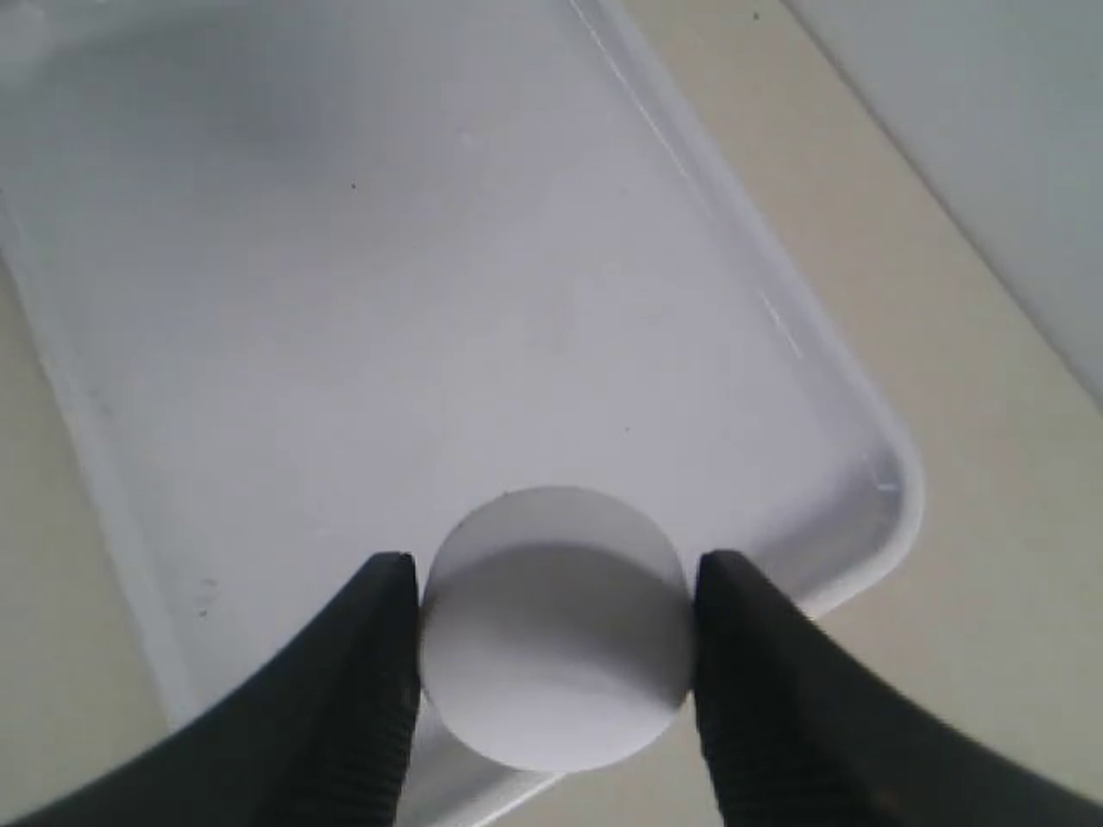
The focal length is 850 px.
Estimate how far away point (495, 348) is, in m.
0.24
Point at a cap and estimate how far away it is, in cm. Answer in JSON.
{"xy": [555, 624], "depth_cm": 10.0}
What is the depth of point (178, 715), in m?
0.20
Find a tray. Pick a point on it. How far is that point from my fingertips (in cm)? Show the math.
Where the fingertips would meet: at (559, 618), depth ≈ 12.0 cm
Tray: at (429, 261), depth ≈ 25.1 cm
Forward = object depth - fingertip depth = 25.1 - 12.0 = 13.1 cm
Right of the fingertips ≈ -3.7 cm
Down from the fingertips ≈ -6.9 cm
Straight-line distance = sqrt(forward^2 + right^2 + down^2) = sqrt(13.1^2 + (-3.7)^2 + (-6.9)^2) = 15.3 cm
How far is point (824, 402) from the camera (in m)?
0.25
